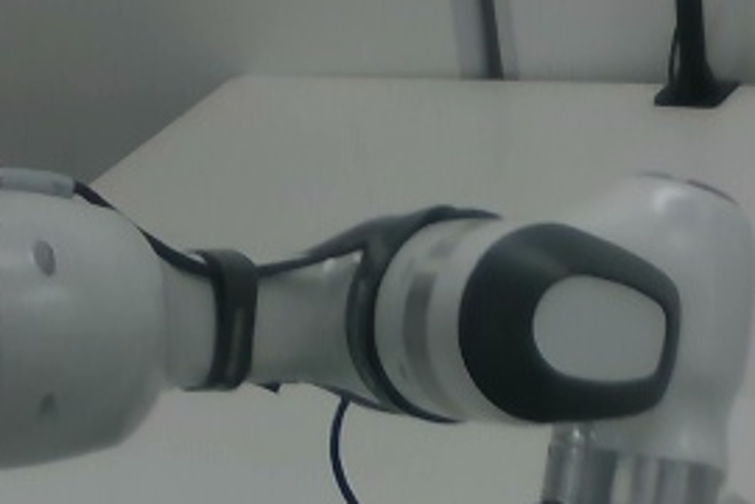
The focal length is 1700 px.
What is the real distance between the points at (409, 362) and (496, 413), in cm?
4.7
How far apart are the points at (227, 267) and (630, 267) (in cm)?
18.3
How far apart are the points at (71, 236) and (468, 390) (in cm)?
20.1
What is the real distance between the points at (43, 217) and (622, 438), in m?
0.296
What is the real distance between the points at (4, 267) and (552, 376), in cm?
24.7
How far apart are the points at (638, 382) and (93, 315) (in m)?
0.261
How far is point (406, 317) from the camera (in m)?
0.758
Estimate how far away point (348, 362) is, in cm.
81.7
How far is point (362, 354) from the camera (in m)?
0.802
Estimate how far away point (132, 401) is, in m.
0.653
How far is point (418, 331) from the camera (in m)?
0.752
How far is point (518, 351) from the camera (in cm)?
72.4
